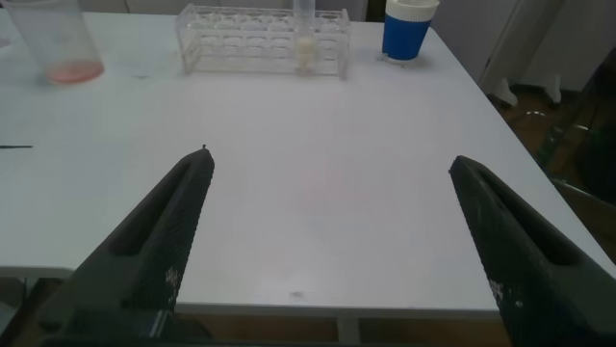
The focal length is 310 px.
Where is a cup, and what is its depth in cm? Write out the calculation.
Location: (48, 19)
Edge pixels: (30, 49), (83, 17)
Size in pixels = sqrt((83 - 30)^2 + (49 - 17)^2) = 62 px
Real size: about 7.7 cm
Depth = focal length * real size / size in pixels = 310 * 7.7 / 62 = 38.5 cm
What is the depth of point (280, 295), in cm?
22.9
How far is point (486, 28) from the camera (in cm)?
141.0
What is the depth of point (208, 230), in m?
0.267
